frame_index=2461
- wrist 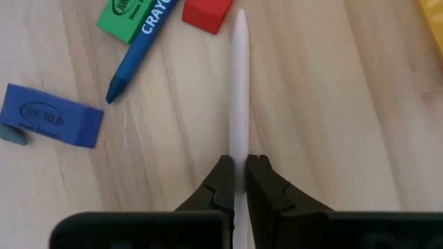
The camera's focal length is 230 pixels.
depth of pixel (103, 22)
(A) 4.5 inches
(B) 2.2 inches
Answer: A
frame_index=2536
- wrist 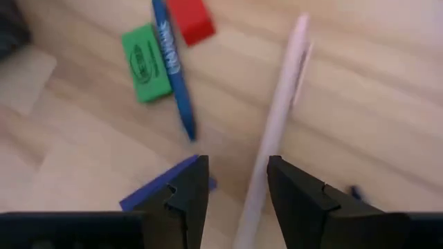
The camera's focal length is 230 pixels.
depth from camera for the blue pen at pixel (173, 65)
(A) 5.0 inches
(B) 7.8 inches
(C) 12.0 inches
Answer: A
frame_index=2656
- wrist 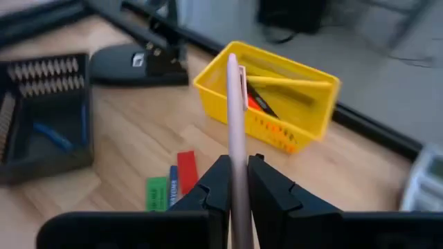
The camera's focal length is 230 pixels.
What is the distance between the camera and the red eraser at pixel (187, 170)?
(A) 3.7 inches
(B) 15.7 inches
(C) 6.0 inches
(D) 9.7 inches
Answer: D
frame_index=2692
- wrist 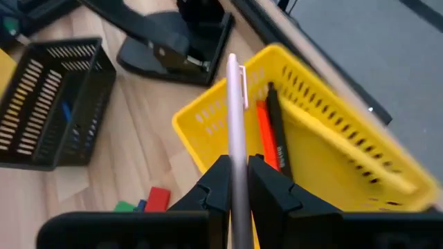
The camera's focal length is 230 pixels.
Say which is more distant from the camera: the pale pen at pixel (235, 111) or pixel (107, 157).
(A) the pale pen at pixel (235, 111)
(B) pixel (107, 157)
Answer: B
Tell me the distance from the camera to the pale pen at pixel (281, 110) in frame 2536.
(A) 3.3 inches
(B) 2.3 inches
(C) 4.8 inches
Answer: C
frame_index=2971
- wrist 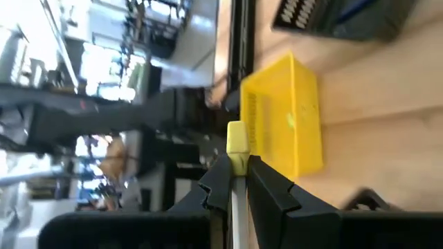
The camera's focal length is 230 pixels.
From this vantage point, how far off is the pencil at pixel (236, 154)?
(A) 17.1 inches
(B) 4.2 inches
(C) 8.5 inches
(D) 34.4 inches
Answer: B
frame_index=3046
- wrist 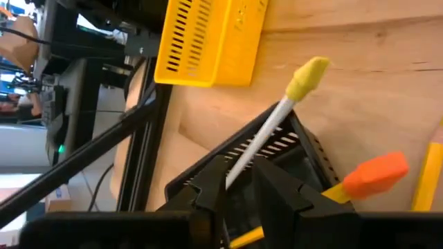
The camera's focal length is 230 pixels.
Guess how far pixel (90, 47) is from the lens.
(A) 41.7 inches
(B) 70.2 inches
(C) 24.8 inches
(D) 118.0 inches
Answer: C
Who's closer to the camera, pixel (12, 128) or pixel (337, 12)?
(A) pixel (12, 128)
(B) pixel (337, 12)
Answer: B
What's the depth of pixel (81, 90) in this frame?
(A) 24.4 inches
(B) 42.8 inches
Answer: A
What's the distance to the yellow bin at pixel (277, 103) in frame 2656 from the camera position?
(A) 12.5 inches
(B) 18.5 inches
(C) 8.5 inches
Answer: A
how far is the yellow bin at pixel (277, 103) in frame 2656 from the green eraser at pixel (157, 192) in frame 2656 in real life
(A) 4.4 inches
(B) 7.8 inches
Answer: B
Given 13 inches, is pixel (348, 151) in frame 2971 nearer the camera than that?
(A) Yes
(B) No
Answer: A
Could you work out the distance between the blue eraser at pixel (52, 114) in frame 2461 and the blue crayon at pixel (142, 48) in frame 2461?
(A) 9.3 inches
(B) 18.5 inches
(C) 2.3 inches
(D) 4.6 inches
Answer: C
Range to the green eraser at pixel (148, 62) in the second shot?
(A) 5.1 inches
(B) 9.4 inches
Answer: A
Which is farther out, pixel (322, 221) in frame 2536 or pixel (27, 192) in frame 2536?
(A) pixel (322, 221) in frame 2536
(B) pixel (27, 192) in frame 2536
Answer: B
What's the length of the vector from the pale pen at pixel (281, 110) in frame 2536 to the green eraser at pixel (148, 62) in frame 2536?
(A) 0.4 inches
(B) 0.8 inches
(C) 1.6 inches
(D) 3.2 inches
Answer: D
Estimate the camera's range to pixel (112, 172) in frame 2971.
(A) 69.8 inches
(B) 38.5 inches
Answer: B
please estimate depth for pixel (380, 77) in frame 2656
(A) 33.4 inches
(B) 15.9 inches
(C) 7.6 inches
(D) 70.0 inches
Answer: D
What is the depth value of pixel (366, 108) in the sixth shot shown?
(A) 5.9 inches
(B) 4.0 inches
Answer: A
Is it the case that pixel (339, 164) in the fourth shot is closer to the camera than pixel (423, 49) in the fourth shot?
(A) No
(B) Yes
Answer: B
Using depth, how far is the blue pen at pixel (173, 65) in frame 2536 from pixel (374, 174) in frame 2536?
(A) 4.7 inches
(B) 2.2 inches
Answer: A
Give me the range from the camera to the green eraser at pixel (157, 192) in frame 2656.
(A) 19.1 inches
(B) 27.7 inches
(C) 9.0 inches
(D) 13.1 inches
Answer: C
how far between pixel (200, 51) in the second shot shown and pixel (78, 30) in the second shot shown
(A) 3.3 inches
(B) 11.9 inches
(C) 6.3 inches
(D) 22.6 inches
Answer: A
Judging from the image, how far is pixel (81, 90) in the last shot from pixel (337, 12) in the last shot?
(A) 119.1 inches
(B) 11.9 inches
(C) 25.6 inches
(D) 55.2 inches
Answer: C
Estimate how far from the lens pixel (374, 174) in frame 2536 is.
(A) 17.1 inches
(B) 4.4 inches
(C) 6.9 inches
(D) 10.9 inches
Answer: B
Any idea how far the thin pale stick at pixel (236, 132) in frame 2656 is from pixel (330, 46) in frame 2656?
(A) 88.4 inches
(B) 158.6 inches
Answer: A
